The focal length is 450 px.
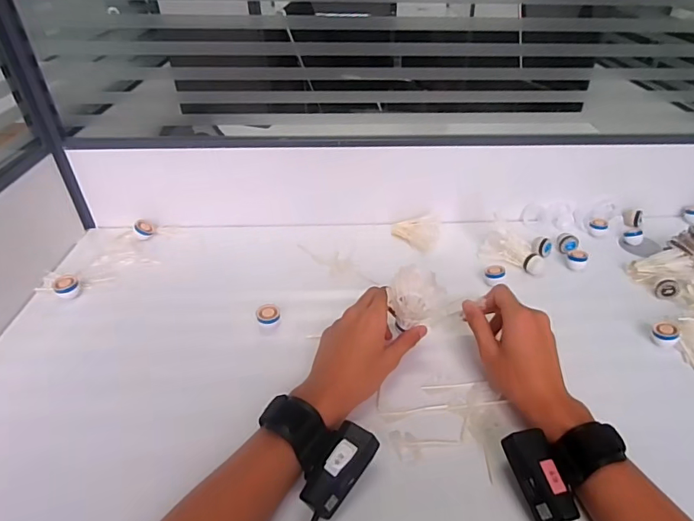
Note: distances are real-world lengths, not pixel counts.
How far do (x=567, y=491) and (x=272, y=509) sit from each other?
22.8cm

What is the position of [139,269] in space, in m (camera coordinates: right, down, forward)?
(-0.272, 0.012, 0.622)

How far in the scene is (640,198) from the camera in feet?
2.266

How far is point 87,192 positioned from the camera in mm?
690

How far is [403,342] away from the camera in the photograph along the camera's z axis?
1.549ft

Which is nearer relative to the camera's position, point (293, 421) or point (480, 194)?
point (293, 421)

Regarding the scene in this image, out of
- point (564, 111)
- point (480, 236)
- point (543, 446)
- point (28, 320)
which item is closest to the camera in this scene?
point (543, 446)

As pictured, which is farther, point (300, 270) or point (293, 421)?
point (300, 270)

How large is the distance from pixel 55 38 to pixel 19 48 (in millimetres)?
131

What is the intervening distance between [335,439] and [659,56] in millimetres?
872

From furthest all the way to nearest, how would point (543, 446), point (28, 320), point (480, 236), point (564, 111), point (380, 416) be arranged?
point (564, 111), point (480, 236), point (28, 320), point (380, 416), point (543, 446)

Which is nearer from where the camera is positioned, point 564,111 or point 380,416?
point 380,416

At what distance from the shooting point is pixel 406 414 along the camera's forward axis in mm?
437

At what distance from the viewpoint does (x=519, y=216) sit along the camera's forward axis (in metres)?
0.715

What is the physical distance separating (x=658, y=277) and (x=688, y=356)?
125mm

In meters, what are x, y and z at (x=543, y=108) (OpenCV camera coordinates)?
(0.419, -0.322, 0.929)

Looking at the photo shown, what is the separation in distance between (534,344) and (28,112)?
26.26 inches

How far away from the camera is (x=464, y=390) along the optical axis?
0.456 metres

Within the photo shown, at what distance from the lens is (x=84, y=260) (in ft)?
2.105

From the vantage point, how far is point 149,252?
656 millimetres

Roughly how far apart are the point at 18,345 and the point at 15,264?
10.7 cm

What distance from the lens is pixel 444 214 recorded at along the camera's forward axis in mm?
736

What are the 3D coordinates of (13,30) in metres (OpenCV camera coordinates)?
(-0.389, -0.270, 0.565)
